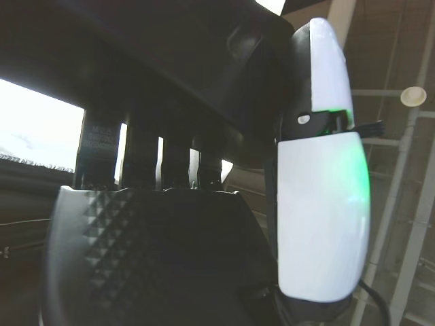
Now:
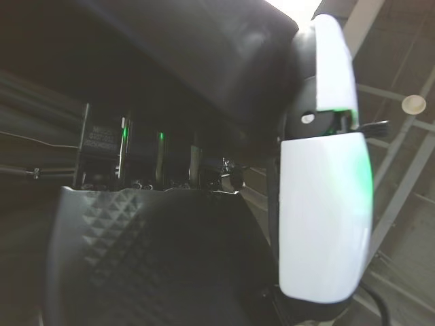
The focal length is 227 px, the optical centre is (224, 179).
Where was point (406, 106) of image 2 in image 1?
[405, 100]
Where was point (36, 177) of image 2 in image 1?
[6, 257]
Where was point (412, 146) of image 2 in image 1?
[425, 138]
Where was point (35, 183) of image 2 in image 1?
[6, 262]
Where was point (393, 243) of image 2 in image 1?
out of view
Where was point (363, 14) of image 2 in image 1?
[337, 24]
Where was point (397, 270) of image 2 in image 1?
out of view
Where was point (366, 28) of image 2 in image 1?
[343, 36]
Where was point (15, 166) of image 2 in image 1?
out of view
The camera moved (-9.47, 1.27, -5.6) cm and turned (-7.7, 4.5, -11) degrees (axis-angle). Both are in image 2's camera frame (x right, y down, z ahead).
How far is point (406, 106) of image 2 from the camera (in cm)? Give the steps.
Same point in image 1: (405, 100)
Lens distortion: too large to triangulate
Depth by eye ≈ 182.1 cm
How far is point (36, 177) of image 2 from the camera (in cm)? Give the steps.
Same point in image 1: (6, 257)
Lens distortion: too large to triangulate
Depth by eye ≈ 48.5 cm
